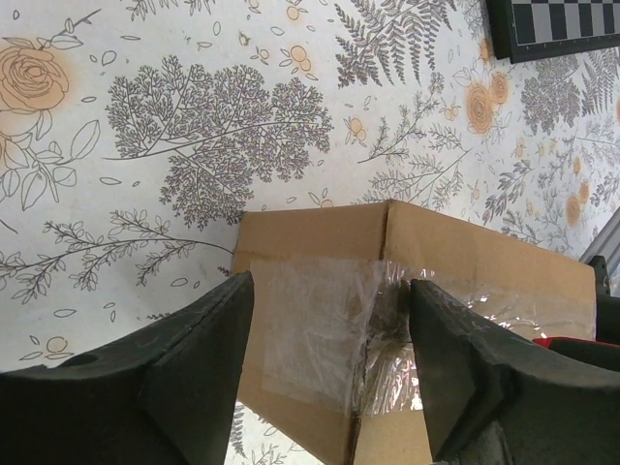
[request] Could you tell me how far apart pixel (154,356) and pixel (434,197) really are? Answer in a sentence.
[reply] The 3D distance between pixel (154,356) and pixel (434,197) comes to 0.292 meters.
[request] Straight-line distance, pixel (329,93) to pixel (46,140)? Answer in a sentence.
[reply] Between pixel (329,93) and pixel (46,140), the distance is 0.161 meters.
[request] How far into the scene is pixel (46,140), counting from the camera? Answer in a sentence.
[reply] Relative to the camera, pixel (46,140) sits at a depth of 0.186 meters.
[request] Would you say pixel (353,307) is behind pixel (329,93), depth-wise, from the camera's view?
[reply] Nope.
[request] Find which of pixel (154,356) and pixel (200,223) lies farther from the camera. Answer in a sentence.
[reply] Checking pixel (154,356) against pixel (200,223), the farther from the camera turns out to be pixel (200,223).
[request] How much distance separates the camera from pixel (434,197)? Answer in a sentence.
[reply] Pixel (434,197) appears at a camera distance of 0.334 meters.
